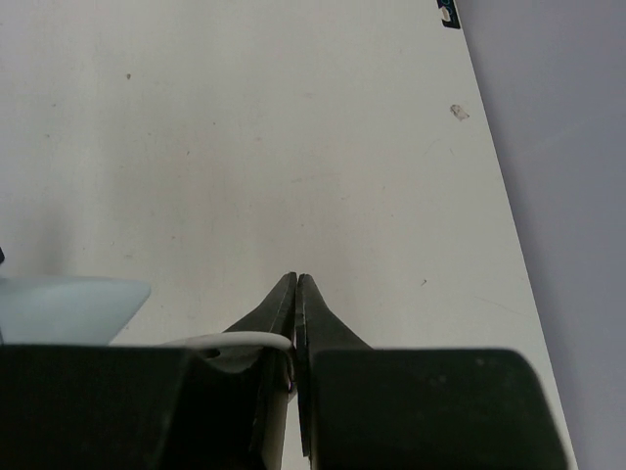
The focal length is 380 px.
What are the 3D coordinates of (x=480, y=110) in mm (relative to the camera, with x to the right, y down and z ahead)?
(253, -197, 574)

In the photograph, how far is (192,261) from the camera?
1.262ft

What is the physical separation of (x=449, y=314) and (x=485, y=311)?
5.5cm

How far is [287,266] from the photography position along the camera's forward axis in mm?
415

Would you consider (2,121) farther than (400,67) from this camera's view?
No

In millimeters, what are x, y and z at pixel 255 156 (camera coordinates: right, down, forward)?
(-66, -96, 437)

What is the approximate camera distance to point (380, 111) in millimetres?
512

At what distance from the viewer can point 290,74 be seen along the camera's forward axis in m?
0.481

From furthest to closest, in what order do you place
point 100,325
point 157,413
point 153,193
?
1. point 153,193
2. point 100,325
3. point 157,413

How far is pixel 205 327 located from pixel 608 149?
0.479m

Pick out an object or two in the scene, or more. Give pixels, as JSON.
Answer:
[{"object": "thin white cord", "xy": [230, 341]}]

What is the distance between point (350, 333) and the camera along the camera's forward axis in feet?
0.297

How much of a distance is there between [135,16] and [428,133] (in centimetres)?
39.1

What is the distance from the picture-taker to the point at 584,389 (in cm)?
46.5

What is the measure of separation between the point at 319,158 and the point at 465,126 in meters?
0.241

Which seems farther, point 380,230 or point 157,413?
point 380,230

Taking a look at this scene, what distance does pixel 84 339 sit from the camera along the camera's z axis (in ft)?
0.424

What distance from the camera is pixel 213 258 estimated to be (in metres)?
0.392
